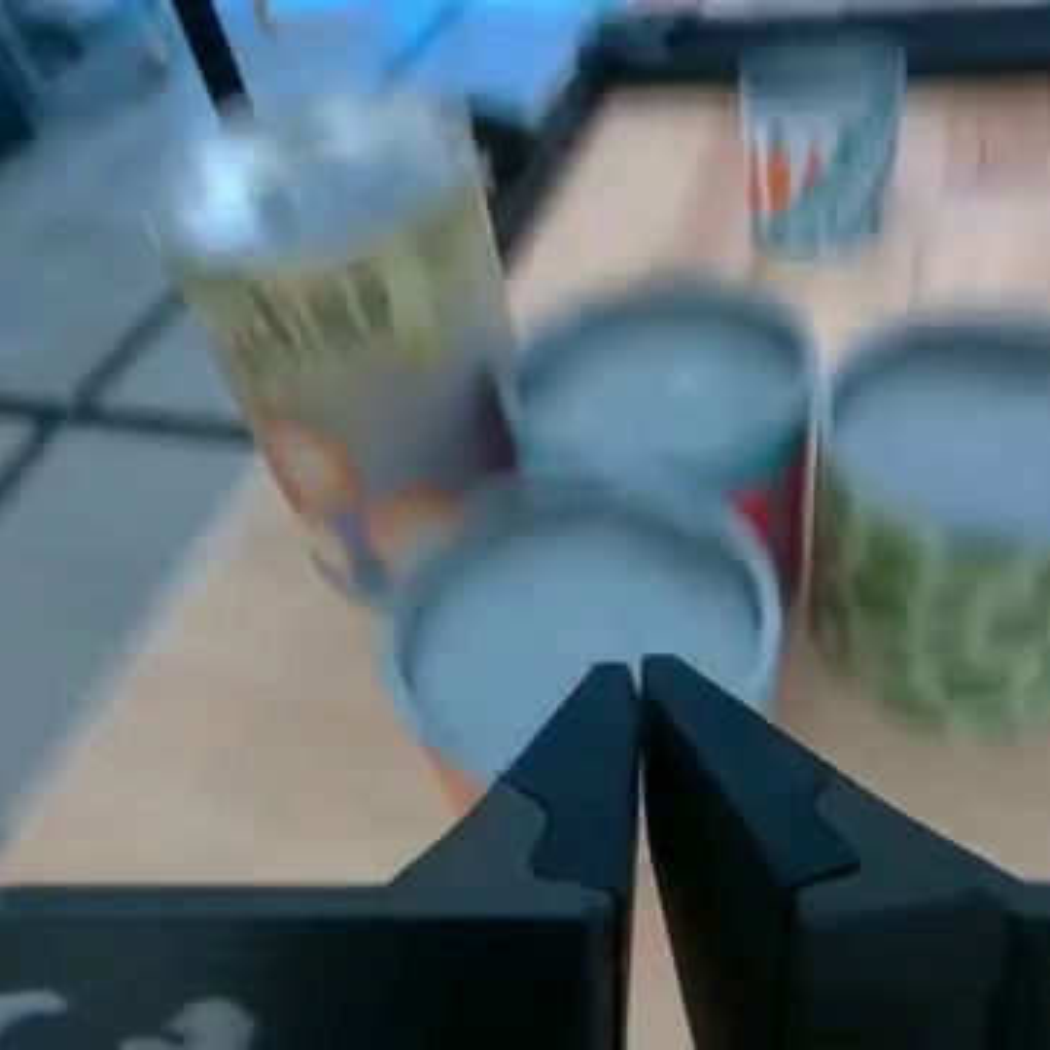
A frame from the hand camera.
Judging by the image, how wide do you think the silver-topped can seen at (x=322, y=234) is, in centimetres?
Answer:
5.9 cm
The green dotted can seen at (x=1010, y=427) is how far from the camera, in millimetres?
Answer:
163 mm
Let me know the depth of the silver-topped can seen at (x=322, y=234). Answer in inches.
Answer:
6.3 in
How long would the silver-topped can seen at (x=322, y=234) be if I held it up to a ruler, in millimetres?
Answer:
85 mm
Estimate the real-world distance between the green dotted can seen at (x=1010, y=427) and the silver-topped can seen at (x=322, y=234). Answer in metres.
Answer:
0.123 m
